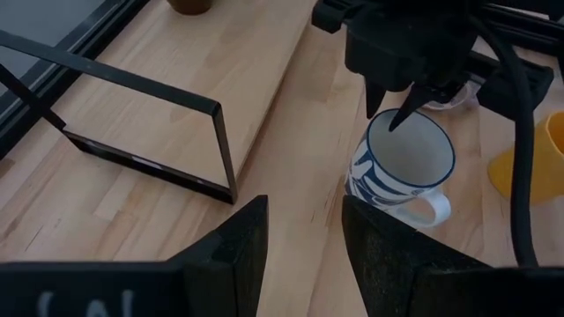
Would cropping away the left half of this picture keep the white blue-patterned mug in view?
yes
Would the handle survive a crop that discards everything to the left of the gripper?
yes
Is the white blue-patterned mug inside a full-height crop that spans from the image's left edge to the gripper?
no
